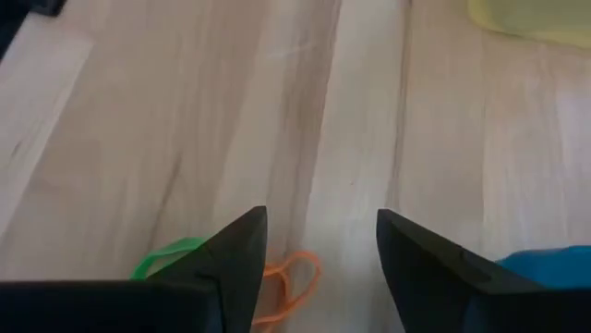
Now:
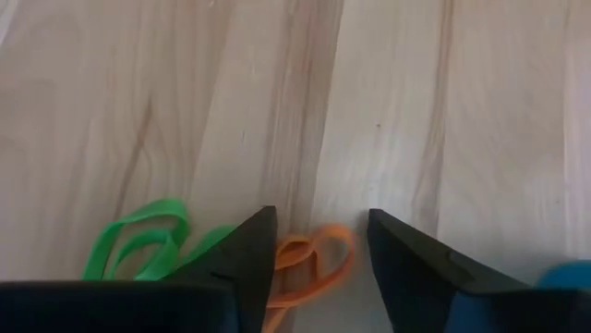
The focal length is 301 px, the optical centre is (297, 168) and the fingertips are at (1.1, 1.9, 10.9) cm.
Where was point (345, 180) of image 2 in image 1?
[327, 223]
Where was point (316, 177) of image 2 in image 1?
[305, 219]
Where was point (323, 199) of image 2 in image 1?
[310, 236]
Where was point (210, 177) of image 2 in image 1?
[223, 219]
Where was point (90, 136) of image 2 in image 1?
[129, 185]
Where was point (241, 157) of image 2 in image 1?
[249, 203]
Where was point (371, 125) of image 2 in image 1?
[347, 183]
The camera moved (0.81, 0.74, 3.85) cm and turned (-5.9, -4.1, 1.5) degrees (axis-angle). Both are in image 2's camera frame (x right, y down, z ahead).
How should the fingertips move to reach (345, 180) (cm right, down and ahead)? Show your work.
Match in image 1: (327, 223)
Lens distortion: small
With the camera's turn undone = (327, 223) rotated by (5.9, 4.1, -1.5) degrees = (349, 191)
Parallax in y = 191 − 180 = 11 px
Pixels from centre = 191 − 168 = 23 px
Depth = (focal length × move down − pixels from centre × move ahead) ÷ parallax = (301 × 0.74 − 23 × 3.85) ÷ 11 = (222.74 − 88.55) ÷ 11 = 134.19 ÷ 11 = 12.2 cm
Right of the camera = (x − centre x) × depth ÷ focal length = (345 − 297) × 12.2 ÷ 301 = 1.9 cm
Down from the camera = (y − centre y) × depth ÷ focal length = (180 − 168) × 12.2 ÷ 301 = 0.5 cm
From the fingertips = (right, down, depth) − fingertips = (1.9, 0.5, 12.2) − (1.1, 1.9, 10.9) = (0.8, -1.4, 1.3) cm
Between the fingers? no
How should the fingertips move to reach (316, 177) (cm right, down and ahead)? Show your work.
Match in image 1: (305, 219)
Lens distortion: small
With the camera's turn undone = (305, 219) rotated by (5.9, 4.1, -1.5) degrees = (327, 187)
Parallax in x = 327 − 316 = 11 px
Pixels from centre = 327 − 297 = 30 px
Depth = (focal length × move right − pixels from centre × move ahead) ÷ parallax = (301 × 0.81 − 30 × 3.85) ÷ 11 = (243.81 − 115.5) ÷ 11 = 128.31 ÷ 11 = 11.7 cm
Right of the camera = (x − centre x) × depth ÷ focal length = (316 − 297) × 11.7 ÷ 301 = 0.7 cm
Down from the camera = (y − centre y) × depth ÷ focal length = (177 − 168) × 11.7 ÷ 301 = 0.3 cm
From the fingertips = (right, down, depth) − fingertips = (0.7, 0.3, 11.7) − (1.1, 1.9, 10.9) = (-0.4, -1.6, 0.8) cm
Between the fingers? maybe
